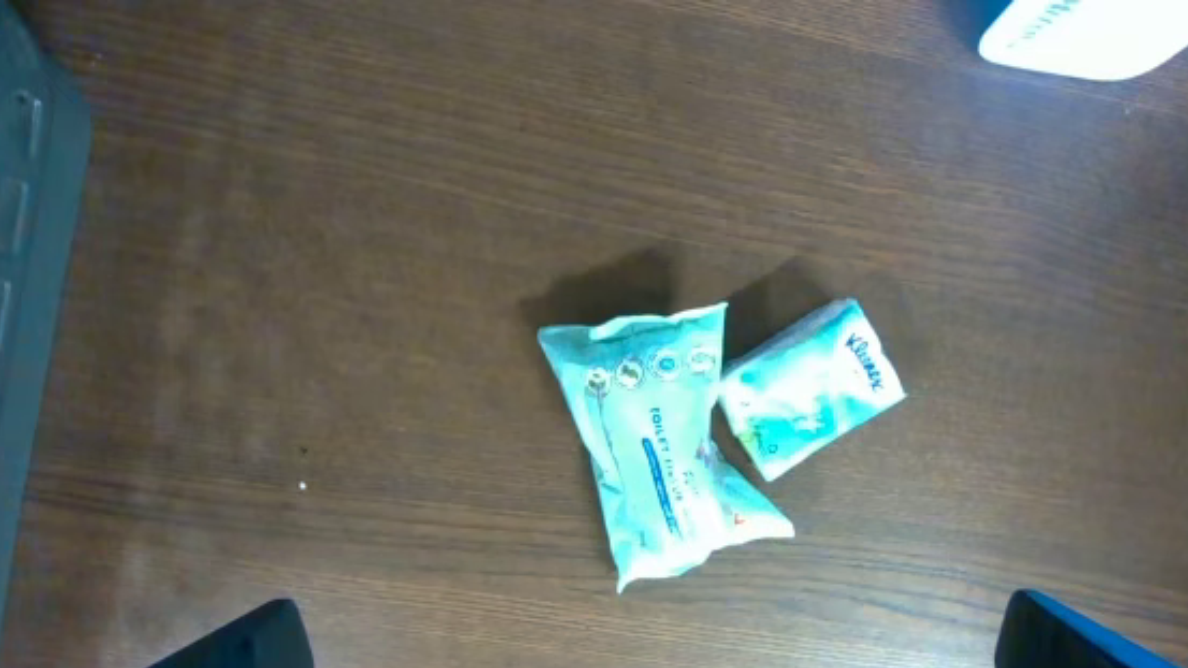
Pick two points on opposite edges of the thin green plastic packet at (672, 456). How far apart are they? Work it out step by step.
Real size ≈ 11.0 cm
Edges: (630, 315), (704, 560)
Size in the image = √((704 − 630)² + (560 − 315)²) = 256 px
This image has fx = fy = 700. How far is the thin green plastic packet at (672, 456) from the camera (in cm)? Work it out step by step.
Distance = focal length × real size ÷ size in the image = 700 × 11.0 ÷ 256 = 30.1 cm
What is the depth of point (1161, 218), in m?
0.354
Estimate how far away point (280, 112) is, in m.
0.304
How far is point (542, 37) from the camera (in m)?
0.315
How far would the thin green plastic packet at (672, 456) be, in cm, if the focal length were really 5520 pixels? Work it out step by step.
Distance = focal length × real size ÷ size in the image = 5520 × 11.0 ÷ 256 = 237.2 cm
